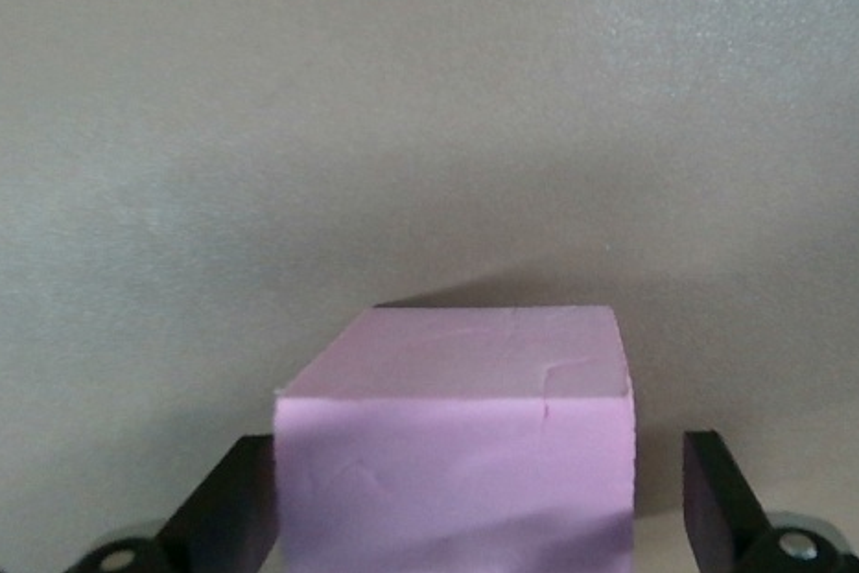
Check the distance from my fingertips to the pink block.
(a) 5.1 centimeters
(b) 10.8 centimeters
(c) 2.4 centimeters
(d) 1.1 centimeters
(a) 5.1 centimeters
